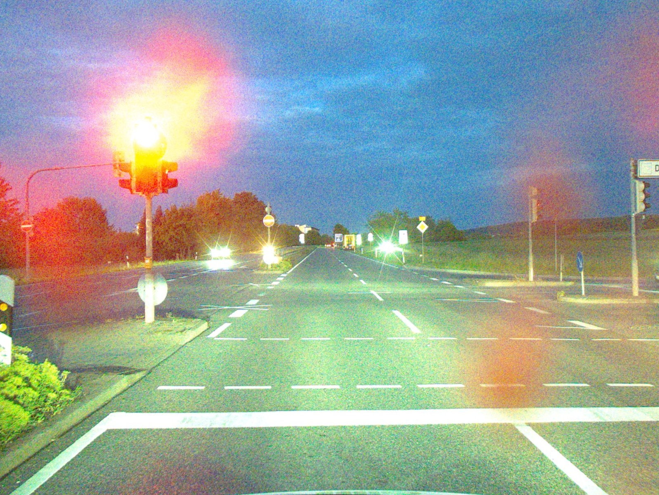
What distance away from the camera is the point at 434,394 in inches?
270

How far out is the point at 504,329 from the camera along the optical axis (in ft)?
40.6

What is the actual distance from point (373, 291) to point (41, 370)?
1739 centimetres

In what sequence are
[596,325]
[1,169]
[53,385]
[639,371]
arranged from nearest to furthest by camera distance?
[53,385], [639,371], [596,325], [1,169]

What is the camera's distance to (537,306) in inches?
677

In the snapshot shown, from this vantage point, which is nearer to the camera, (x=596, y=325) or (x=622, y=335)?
(x=622, y=335)

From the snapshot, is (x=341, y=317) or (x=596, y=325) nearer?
(x=596, y=325)

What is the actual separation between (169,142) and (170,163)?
0.36m

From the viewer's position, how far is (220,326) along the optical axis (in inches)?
497

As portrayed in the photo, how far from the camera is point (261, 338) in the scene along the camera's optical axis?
35.8 ft

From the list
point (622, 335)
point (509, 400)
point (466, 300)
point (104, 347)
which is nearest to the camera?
point (509, 400)

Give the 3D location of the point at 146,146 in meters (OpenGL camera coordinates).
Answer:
(-3.16, 1.66, -11.47)

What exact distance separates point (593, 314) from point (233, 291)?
37.7ft

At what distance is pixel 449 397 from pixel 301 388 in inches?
63.4

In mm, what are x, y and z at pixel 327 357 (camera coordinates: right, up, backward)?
(-26, -1453, -9211)

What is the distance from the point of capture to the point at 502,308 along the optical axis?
54.9 feet

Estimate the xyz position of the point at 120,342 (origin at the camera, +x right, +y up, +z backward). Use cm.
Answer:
(-319, -138, -1013)

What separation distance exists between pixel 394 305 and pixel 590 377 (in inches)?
374

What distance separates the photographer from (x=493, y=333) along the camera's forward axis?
1177cm

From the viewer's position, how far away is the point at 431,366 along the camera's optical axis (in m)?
8.50

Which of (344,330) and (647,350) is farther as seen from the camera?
(344,330)

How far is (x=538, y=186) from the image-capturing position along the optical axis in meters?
26.8

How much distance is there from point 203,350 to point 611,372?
18.3 feet
